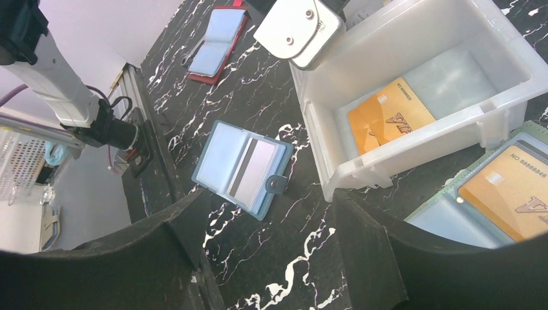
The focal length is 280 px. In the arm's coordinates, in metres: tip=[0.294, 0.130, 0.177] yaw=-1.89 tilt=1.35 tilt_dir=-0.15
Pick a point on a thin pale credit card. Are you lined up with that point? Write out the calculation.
Thin pale credit card: pixel (505, 192)
Going straight down, the gripper lands at: (370, 232)
Gap right in the picture ≈ 0.110 m
Gap up in the picture ≈ 0.016 m
Picture right, in the arm's axes = (cos(yaw), sin(yaw)) = (cos(-1.89), sin(-1.89)) = (-0.314, -0.949)
Picture up, in the arm's axes = (-sin(yaw), cos(yaw)) = (0.949, -0.314)
Move = gap right × picture right + gap up × picture up = 0.110 × (-0.314, -0.949) + 0.016 × (0.949, -0.314) = (-0.019, -0.109) m
Goal = tip + move = (0.294, 0.130) + (-0.019, -0.109) = (0.275, 0.021) m
Length of the move = √((-0.019)² + (-0.109)²) = 0.111 m
Lined up (within 0.02 m)? 0.111 ≥ 0.02, so no
